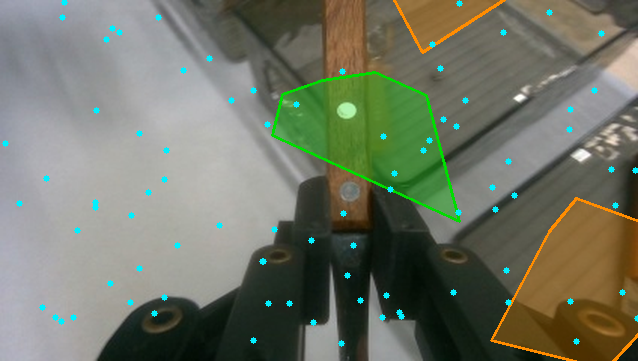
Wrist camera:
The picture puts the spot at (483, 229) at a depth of 0.213 m.
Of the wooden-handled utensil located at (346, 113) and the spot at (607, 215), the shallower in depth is the wooden-handled utensil located at (346, 113).
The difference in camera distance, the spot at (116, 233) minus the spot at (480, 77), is -0.059 m.
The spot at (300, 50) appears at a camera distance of 0.261 m.
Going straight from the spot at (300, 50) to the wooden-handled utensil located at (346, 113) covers 0.196 m.
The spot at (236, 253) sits 0.208 m from the camera.
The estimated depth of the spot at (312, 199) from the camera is 0.087 m.
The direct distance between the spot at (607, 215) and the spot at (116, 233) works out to 0.326 m.
